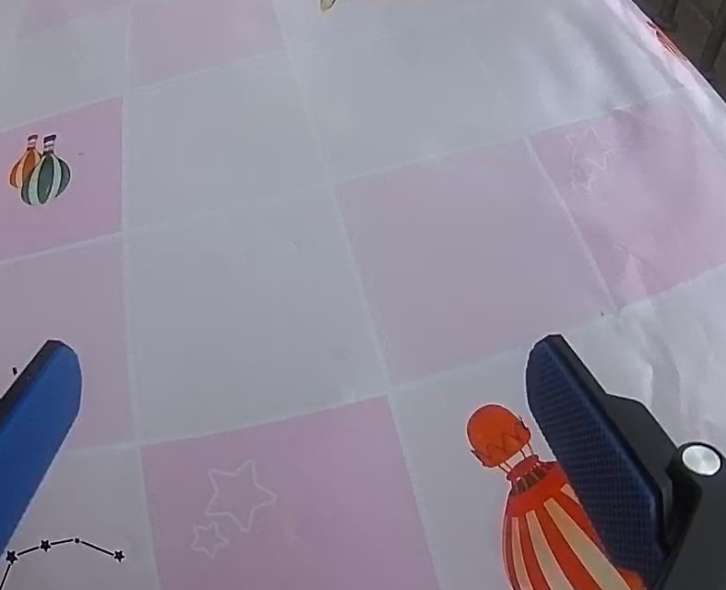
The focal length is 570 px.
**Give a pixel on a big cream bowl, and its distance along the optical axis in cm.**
The camera can't see the big cream bowl from here.

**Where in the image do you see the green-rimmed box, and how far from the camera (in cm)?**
I don't see the green-rimmed box anywhere in the frame.

